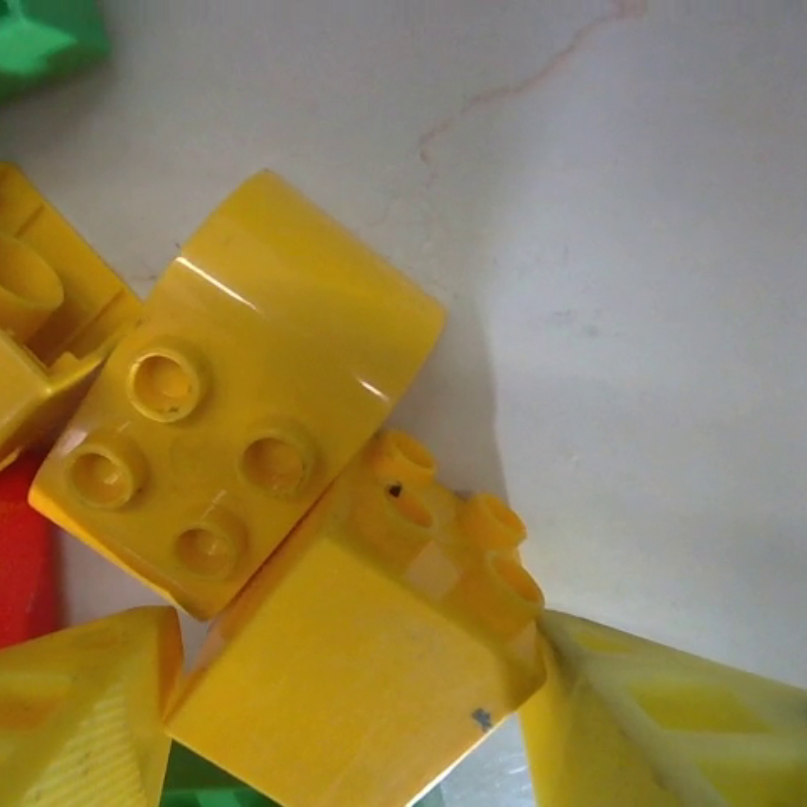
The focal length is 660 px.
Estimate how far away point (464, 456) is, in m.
0.100
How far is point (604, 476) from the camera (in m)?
0.099
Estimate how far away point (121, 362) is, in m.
0.079
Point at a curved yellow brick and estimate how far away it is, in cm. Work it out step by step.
Position in the image: (234, 444)
Opposite edges: (114, 560), (355, 239)
Size in the image = √((355 − 114)² + (560 − 239)²) = 401 px
True size ≈ 5.3 cm
Distance from the camera = focal length × true size ÷ size in the image = 660 × 5.3 ÷ 401 = 8.7 cm
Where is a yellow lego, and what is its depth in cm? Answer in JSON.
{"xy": [377, 658], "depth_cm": 7.7}
